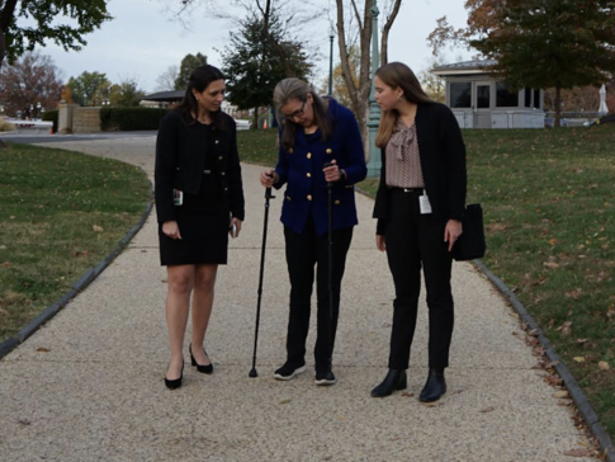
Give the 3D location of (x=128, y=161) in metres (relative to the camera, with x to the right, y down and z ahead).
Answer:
(-4.67, -1.81, 26.59)

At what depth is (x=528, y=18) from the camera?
34.0 m

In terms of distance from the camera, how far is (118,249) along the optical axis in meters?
11.5

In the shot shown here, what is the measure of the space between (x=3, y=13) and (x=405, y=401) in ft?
90.3

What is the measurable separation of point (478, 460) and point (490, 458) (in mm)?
59

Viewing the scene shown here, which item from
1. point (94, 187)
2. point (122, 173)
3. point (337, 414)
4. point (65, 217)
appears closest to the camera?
point (337, 414)

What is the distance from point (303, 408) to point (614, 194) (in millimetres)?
9518

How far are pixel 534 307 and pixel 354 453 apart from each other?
146 inches

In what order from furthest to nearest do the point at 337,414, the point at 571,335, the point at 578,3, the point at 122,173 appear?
the point at 578,3
the point at 122,173
the point at 571,335
the point at 337,414

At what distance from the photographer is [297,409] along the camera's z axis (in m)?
5.64

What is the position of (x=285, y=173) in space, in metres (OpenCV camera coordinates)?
(-0.13, -0.35, 6.13)

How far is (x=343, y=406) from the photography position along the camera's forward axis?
5689mm

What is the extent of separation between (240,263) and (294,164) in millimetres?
4885

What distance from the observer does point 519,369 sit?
21.3 feet

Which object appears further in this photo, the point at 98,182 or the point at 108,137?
the point at 108,137

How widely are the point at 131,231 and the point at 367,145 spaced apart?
11932 mm

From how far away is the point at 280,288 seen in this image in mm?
9430

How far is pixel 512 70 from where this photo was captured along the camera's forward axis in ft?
115

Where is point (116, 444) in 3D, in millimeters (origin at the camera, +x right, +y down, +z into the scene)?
(-947, 1058, 5034)

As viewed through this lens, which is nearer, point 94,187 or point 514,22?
point 94,187

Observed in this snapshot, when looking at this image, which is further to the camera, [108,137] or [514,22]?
[108,137]

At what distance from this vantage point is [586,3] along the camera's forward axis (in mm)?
33021

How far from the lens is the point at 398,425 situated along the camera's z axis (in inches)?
210
